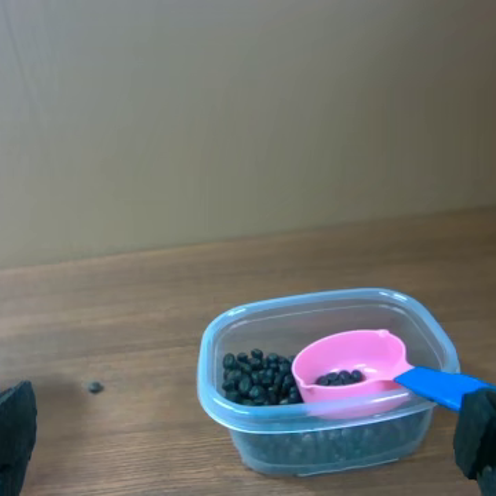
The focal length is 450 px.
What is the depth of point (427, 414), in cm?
26.4
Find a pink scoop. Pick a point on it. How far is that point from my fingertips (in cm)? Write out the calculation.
Where the fingertips would meet: pixel (252, 411), depth ≈ 9.5 cm
Pink scoop: pixel (365, 350), depth ≈ 31.8 cm
Forward = object depth − fingertip depth = 31.8 − 9.5 = 22.3 cm
Right of the fingertips ≈ 8.1 cm
Down from the fingertips ≈ 3.9 cm
Distance = √(forward² + right² + down²) = √(22.3² + 8.1² + 3.9²) = 24.0 cm
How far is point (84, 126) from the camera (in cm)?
56.3
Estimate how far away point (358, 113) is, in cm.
57.4
